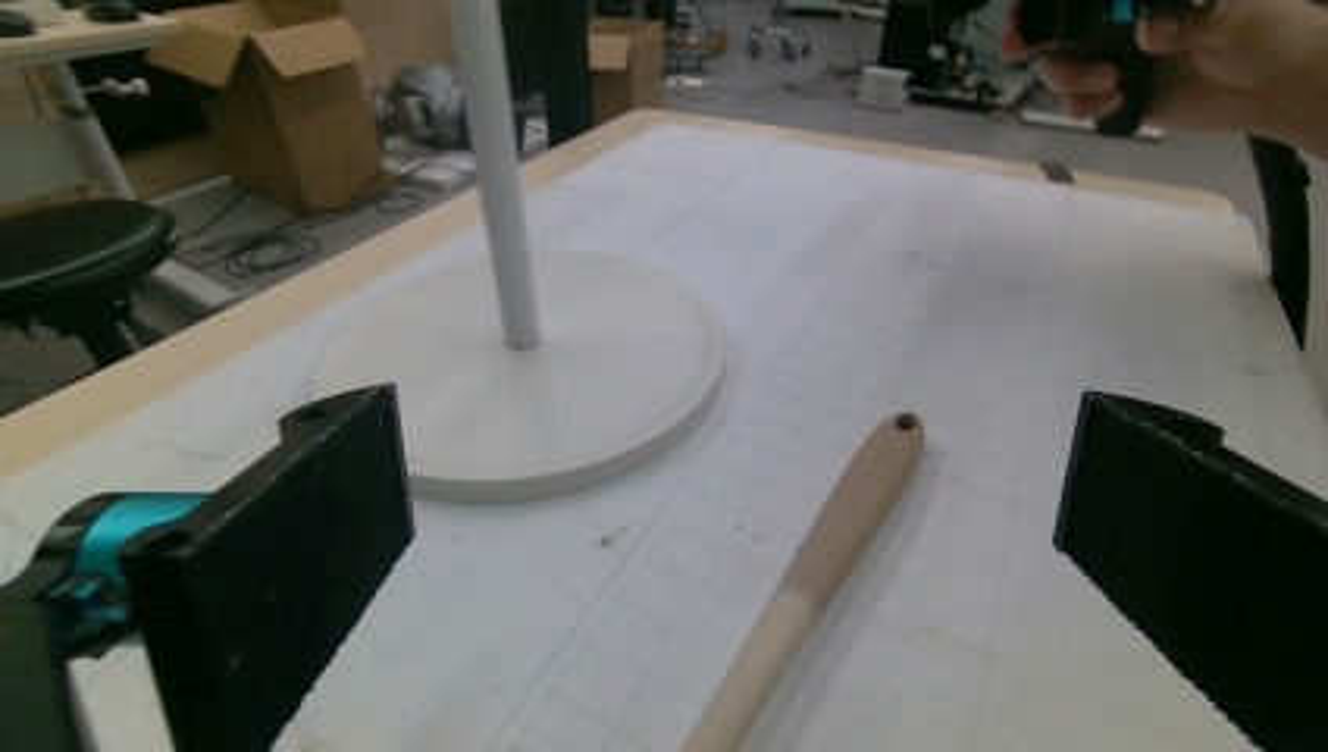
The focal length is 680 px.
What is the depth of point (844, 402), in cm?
32.9
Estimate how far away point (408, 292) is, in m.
0.39
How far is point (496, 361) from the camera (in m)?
0.34
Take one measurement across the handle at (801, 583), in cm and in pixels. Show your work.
Physical span ≈ 1.7 cm
Edge pixels: (786, 574), (829, 600)
Span in the image = √((829 − 786)² + (600 − 574)²) = 50 px
